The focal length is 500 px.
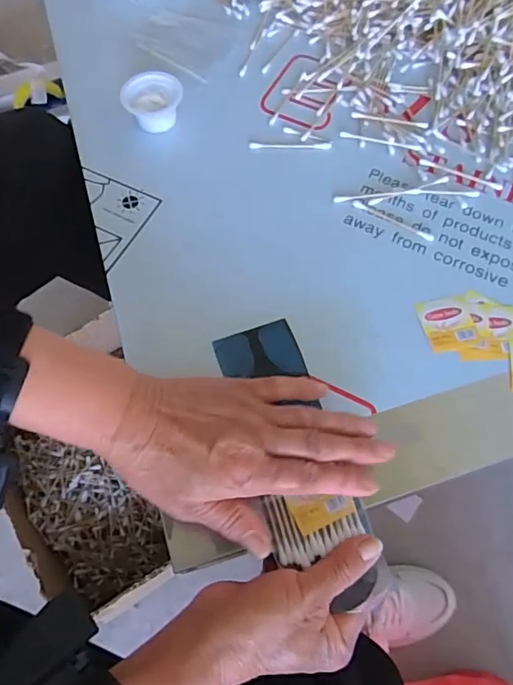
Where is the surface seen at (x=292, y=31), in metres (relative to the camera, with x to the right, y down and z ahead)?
(0.038, -0.322, 0.517)

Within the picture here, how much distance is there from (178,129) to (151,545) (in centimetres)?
53.2

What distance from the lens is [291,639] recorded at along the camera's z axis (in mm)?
266

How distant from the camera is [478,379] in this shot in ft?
1.191

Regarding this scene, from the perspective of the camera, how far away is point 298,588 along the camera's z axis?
0.278m

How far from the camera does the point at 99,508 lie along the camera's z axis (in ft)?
2.205

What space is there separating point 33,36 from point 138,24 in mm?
871

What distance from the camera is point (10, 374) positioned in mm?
253

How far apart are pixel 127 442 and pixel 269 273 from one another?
191 millimetres

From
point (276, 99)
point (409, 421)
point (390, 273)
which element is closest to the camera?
point (409, 421)

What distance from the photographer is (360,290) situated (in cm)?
39.6

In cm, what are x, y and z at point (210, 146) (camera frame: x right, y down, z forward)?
(-4.2, -17.9, 45.6)

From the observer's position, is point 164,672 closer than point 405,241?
Yes

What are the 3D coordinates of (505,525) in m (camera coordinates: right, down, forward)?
(0.365, 0.268, 0.731)

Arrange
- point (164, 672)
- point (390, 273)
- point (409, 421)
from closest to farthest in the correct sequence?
point (164, 672), point (409, 421), point (390, 273)

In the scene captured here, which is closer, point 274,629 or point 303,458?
point 274,629

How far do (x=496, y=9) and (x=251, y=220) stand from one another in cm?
29.7

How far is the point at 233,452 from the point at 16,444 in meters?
0.550

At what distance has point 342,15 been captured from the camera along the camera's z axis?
1.627 feet

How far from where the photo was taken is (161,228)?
0.422 meters

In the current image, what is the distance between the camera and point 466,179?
0.438 metres

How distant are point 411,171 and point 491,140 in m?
0.080

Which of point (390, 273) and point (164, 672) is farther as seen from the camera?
point (390, 273)
